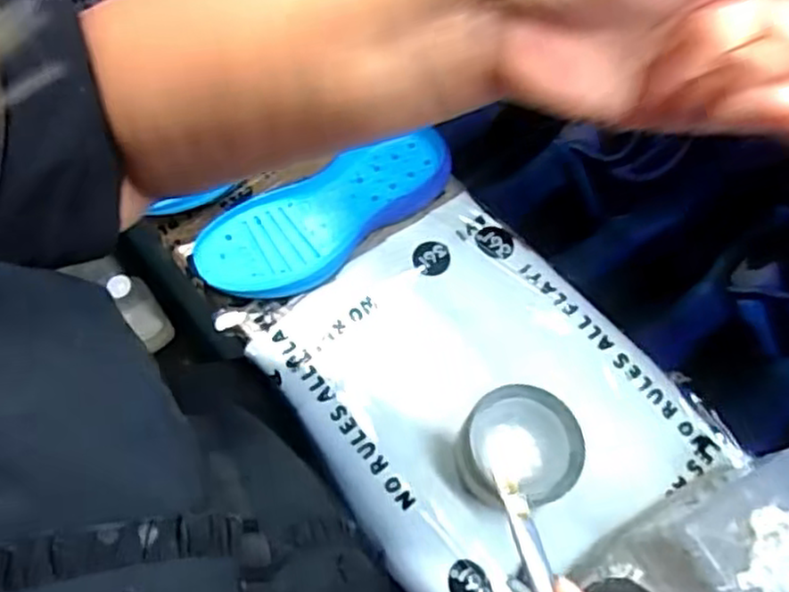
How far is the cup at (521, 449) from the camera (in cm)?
52.4
